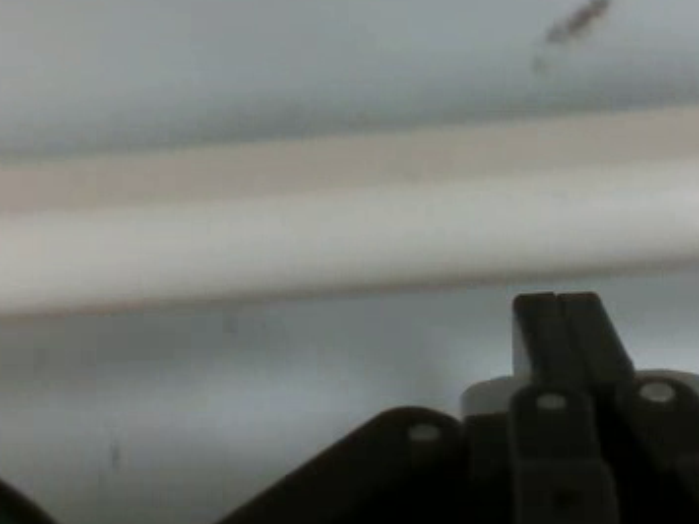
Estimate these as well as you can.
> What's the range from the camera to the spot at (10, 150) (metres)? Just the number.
0.294
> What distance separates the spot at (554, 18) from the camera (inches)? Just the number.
11.6
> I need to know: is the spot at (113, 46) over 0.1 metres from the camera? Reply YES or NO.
YES.
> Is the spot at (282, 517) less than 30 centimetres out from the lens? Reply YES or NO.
YES.
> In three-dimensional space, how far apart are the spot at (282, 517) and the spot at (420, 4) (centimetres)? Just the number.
19.9
